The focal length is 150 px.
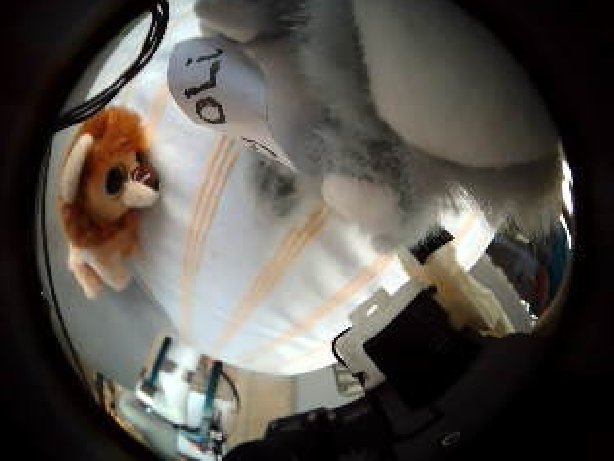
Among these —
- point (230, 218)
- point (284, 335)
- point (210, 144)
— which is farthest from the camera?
point (284, 335)

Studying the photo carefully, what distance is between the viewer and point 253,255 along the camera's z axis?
0.333 ft

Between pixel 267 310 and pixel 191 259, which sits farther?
pixel 267 310

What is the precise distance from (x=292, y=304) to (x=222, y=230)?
0.09 m

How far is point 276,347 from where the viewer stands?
184 mm

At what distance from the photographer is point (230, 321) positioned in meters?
0.15

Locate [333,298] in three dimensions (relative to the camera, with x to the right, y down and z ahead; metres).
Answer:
(0.024, 0.062, 0.127)

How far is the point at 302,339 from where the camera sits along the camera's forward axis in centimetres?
16.9

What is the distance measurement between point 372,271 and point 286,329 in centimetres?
12.0

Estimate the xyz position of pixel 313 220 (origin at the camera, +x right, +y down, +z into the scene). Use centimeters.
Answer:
(0.4, -0.6, 9.0)

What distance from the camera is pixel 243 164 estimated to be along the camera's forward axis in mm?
72

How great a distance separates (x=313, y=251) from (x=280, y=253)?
2.3 cm

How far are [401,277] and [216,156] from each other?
0.17 m

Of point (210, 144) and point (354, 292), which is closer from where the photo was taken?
point (210, 144)

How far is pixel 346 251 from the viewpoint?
0.10 meters

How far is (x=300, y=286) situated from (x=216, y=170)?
4.07 inches

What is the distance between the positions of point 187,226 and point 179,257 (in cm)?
3.8

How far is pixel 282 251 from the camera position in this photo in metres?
0.10

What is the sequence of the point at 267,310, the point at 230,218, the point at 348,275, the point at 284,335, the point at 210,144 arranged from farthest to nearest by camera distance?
the point at 284,335
the point at 267,310
the point at 348,275
the point at 230,218
the point at 210,144

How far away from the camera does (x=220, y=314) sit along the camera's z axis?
14.0 cm

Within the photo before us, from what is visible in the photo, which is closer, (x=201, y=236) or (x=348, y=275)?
(x=201, y=236)

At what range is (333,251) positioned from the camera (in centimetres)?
10.2

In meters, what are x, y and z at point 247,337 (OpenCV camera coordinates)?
(-0.081, 0.149, 0.169)
